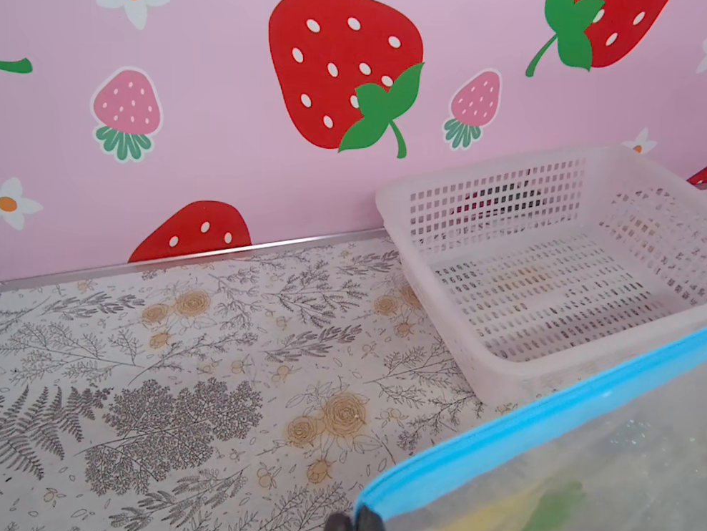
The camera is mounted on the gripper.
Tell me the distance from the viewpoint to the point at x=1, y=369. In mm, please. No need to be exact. The point at x=1, y=369 appears at a camera distance of 486 millimetres.
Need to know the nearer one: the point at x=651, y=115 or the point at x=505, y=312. For the point at x=651, y=115 versus the point at x=505, y=312, closer to the camera is the point at x=505, y=312.
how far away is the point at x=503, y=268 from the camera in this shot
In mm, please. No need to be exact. The z-distance from the camera to the point at x=503, y=268 is 600 millimetres.
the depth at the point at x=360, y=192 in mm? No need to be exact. The point at x=360, y=192 appears at a camera distance of 647 millimetres.
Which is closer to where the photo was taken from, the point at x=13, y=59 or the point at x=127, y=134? Of the point at x=13, y=59 and the point at x=127, y=134, the camera is closer to the point at x=13, y=59.
